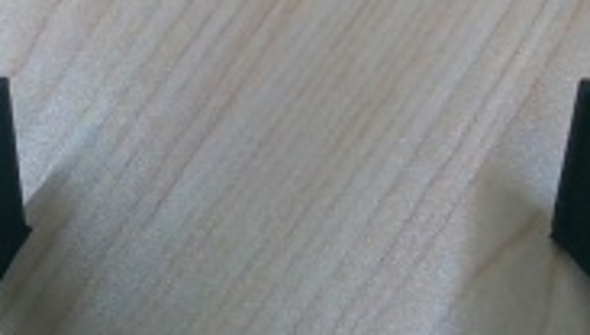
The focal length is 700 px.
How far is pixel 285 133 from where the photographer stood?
11.0cm

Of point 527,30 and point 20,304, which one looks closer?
point 20,304

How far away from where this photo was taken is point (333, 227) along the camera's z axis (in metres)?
0.105

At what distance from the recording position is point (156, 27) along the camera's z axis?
11.5 cm

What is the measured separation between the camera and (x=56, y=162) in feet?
0.343

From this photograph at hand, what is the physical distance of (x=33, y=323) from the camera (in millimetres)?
96

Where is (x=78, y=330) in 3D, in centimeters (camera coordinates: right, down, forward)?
(-3.0, 2.2, 9.6)

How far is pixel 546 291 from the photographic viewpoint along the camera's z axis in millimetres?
104

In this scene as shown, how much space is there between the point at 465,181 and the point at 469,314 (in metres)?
0.020

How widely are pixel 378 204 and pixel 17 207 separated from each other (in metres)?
0.052

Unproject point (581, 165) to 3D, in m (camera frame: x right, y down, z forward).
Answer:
(0.035, 0.000, 0.089)

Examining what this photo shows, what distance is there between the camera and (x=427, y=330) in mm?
100

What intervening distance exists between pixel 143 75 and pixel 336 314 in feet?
0.157

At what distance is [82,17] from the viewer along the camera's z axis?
11.5 centimetres

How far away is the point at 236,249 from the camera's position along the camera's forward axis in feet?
0.335

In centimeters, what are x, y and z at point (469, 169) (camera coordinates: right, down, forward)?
(2.6, 0.0, 11.0)

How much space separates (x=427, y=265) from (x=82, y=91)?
0.059 metres

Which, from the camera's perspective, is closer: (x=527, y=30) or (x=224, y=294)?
(x=224, y=294)

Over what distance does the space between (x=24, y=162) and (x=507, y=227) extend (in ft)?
0.240

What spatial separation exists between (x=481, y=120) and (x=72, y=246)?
0.066 metres
